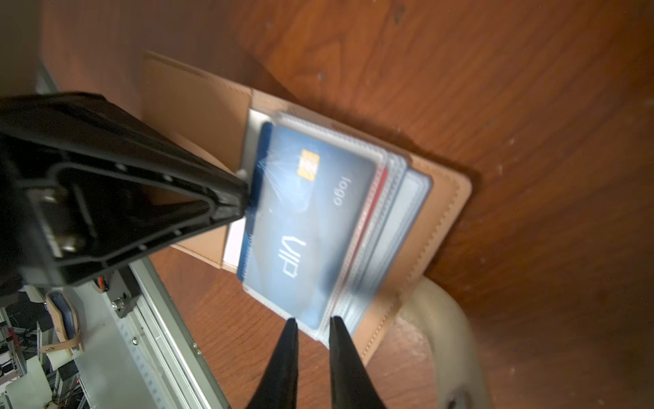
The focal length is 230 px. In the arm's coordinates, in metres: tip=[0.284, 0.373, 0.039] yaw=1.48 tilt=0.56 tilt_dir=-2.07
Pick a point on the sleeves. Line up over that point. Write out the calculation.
Sleeves: pixel (395, 198)
Where the gripper would land: (331, 302)
Gap right in the image ≈ 0.025 m
Gap up in the image ≈ 0.050 m
Image right, in the arm's axes = (cos(yaw), sin(yaw)) = (cos(1.48), sin(1.48)) = (0.091, 0.996)
Image up, in the arm's axes = (-sin(yaw), cos(yaw)) = (-0.996, 0.091)
Move = gap right × image right + gap up × image up = 0.025 × (0.091, 0.996) + 0.050 × (-0.996, 0.091) = (-0.048, 0.029) m
Target = tip + move = (0.284, 0.373) + (-0.048, 0.029) = (0.236, 0.402) m
Length of the move = √((-0.048)² + 0.029²) = 0.056 m
Lined up to begin with (within 0.02 m)? 0.056 ≥ 0.02, so no
